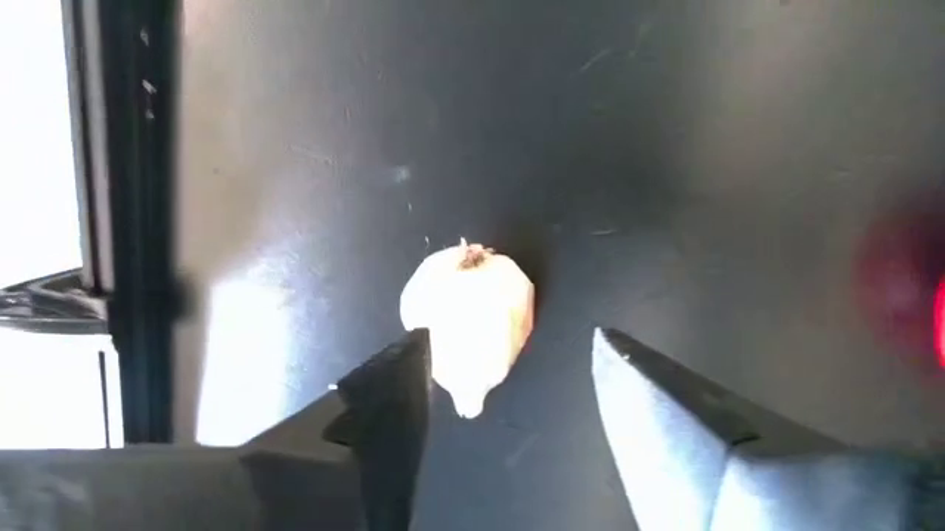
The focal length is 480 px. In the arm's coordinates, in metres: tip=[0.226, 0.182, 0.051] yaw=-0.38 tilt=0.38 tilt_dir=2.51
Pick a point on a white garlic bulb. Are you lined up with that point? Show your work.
White garlic bulb: at (468, 320)
Spot straight below the gripper: (568, 284)
Error right in the image ≈ -0.023 m
Error up in the image ≈ -0.005 m
Image right, in the arm's axes = (cos(yaw), sin(yaw)) = (cos(-0.38), sin(-0.38)) = (0.929, -0.371)
Image up, in the arm's axes = (-sin(yaw), cos(yaw)) = (0.371, 0.929)
Move = error right * image right + error up * image up = -0.023 * (0.929, -0.371) + (-0.005) * (0.371, 0.929) = (-0.023, 0.004) m
New position = tip + move = (0.226, 0.182) + (-0.023, 0.004) = (0.203, 0.186) m
Length of the move = sqrt((-0.023)^2 + 0.004^2) = 0.023 m
Lined up (within 0.02 m)? 0.023 >= 0.02, so no
